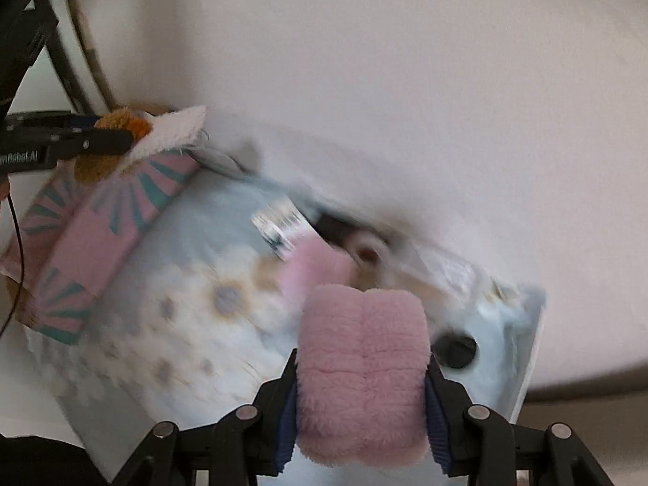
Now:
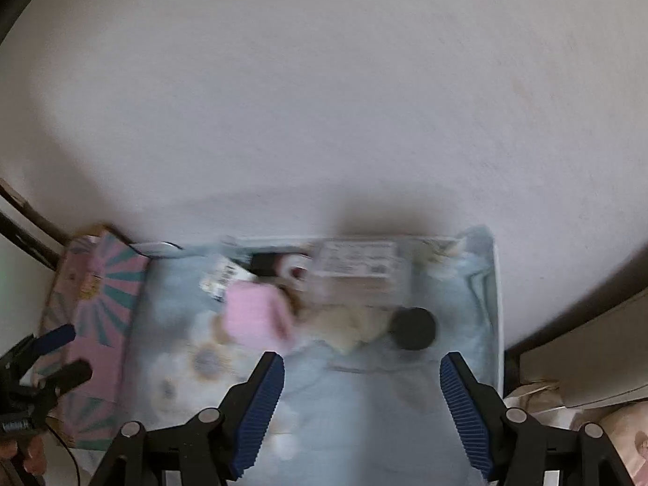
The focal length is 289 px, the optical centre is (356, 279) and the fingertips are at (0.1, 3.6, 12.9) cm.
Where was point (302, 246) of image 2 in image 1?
[378, 229]
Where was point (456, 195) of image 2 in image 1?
[535, 252]
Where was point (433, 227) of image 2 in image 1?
[502, 270]
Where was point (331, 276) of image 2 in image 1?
[406, 274]
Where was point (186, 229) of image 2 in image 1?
[265, 156]
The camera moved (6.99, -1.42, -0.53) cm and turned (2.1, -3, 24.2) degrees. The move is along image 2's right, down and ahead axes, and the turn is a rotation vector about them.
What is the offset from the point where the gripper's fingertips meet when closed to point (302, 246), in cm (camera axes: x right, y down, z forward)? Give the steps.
Match in image 1: (378, 229)
Lens distortion: small
Corrected for the turn = (378, 229) rotated by (-2.1, 3, -24.2) degrees = (372, 232)
Shift in x = 372 - 302 = 70 px
Pixels from centre = 372 - 356 = 16 px
Depth = (focal length · move right - pixels from centre · move ahead) / shift = (289 · 6.99 - 16 · (-0.53)) / 70 = (2020.11 - (-8.48)) / 70 = 2028.59 / 70 = 29.0 cm
Right of the camera = (x - centre x) · depth / focal length = (302 - 356) · 29.0 / 289 = -5.4 cm
Down from the camera = (y - centre y) · depth / focal length = (246 - 279) · 29.0 / 289 = -3.3 cm
Offset = (right, down, depth) - fingertips = (-5.4, -3.3, 29.0) - (0.1, 3.6, 12.9) = (-5.5, -6.9, 16.1) cm
Would the fingertips close on that exact spot? no
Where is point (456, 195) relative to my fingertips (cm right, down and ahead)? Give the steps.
Match in image 1: (535, 252)
Lens distortion: too large to triangulate
Estimated depth ≈ 21.4 cm
Right of the camera ≈ 8.0 cm
Down from the camera ≈ -6.7 cm
Offset = (right, down, depth) - fingertips = (8.0, -6.7, 21.4) - (0.1, 3.6, 12.9) = (7.9, -10.3, 8.5) cm
Would the fingertips close on that exact spot? no
